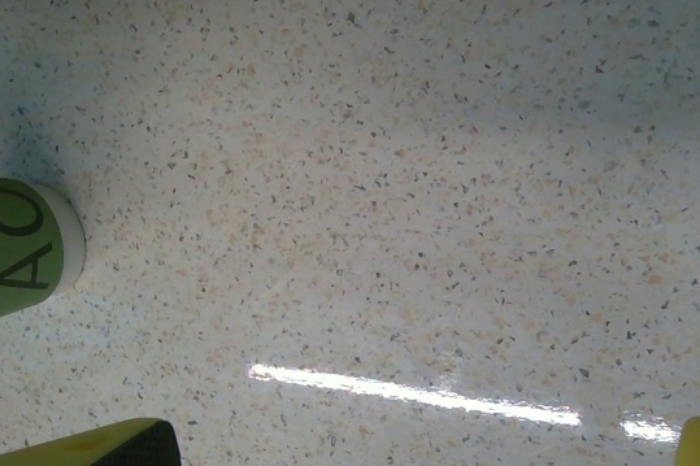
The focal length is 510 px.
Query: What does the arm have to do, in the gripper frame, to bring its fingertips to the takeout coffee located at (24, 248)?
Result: 18.3 centimetres left, 2.8 centimetres down, 14.0 centimetres forward
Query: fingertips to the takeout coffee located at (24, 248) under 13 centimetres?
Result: No
